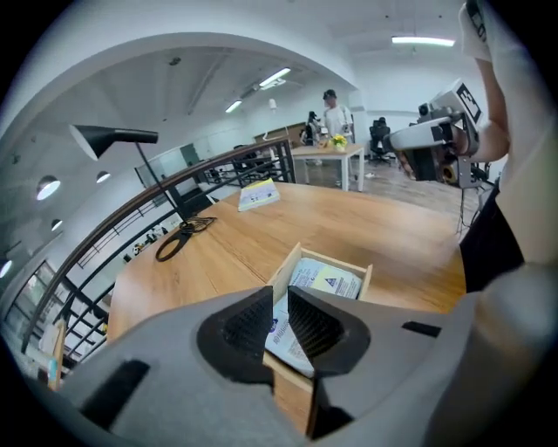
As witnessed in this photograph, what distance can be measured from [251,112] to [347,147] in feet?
19.20

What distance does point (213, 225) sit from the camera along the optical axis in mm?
506

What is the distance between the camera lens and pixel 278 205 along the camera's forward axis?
0.52 meters

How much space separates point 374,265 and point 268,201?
438mm

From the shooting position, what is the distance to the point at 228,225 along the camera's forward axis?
477 millimetres

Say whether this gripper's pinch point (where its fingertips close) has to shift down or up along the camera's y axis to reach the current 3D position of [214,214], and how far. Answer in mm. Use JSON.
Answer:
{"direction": "up", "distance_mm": 96}

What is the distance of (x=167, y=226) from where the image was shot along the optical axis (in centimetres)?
356.5

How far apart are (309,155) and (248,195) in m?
1.31

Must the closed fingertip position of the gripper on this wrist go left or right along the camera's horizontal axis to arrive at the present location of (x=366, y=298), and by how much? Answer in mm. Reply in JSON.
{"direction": "right", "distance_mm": 143}

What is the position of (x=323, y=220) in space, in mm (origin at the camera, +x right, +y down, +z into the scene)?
(132, -8, 382)

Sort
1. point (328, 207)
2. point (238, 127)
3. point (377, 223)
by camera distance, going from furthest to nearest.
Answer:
point (238, 127)
point (328, 207)
point (377, 223)

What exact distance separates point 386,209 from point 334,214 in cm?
17.7

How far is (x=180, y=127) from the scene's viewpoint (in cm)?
386.1

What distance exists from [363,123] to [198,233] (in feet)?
16.97

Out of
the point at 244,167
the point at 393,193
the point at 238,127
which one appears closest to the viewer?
the point at 393,193

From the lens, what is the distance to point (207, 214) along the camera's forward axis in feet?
2.04

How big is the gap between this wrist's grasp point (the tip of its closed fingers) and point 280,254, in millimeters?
205

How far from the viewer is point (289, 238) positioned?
13.79 inches

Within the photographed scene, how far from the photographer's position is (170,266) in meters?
0.35

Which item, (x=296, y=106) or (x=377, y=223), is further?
(x=296, y=106)

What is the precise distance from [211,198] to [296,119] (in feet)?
14.62

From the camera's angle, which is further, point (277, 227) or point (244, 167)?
point (244, 167)

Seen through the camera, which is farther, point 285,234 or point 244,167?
point 244,167

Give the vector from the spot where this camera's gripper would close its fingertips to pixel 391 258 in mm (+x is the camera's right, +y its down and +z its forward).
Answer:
(230, 22, 114)

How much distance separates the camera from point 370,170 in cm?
272.1

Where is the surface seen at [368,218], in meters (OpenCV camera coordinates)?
(0.260, -0.013, 0.339)

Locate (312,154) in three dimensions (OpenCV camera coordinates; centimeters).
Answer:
(43.3, -87.5, 154.7)
